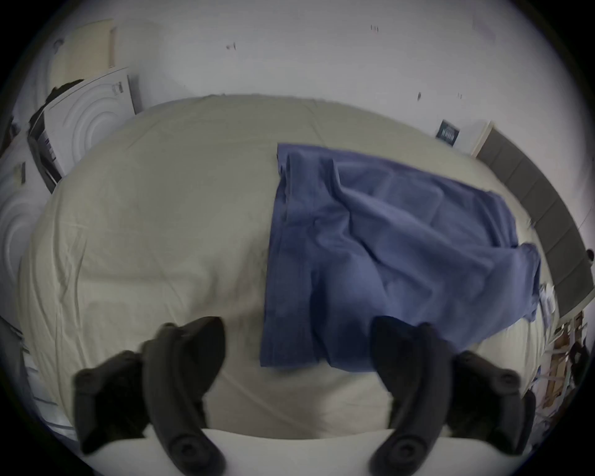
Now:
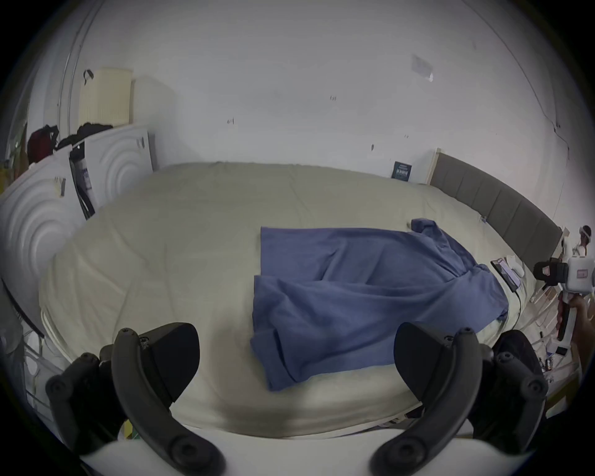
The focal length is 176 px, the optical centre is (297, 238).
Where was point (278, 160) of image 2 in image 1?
[293, 92]
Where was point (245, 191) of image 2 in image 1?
[227, 132]
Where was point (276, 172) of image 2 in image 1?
[287, 105]
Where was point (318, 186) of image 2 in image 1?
[352, 130]
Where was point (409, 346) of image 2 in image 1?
on the gripper
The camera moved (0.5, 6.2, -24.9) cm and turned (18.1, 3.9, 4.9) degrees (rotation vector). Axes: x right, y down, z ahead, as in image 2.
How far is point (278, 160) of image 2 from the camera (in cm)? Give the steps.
Match in image 1: (293, 92)
Lens distortion: too large to triangulate
Depth by eye ≈ 110.9 cm
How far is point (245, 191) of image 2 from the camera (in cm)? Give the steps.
Match in image 1: (227, 132)
Lens distortion: too large to triangulate
Depth by eye ≈ 58.0 cm
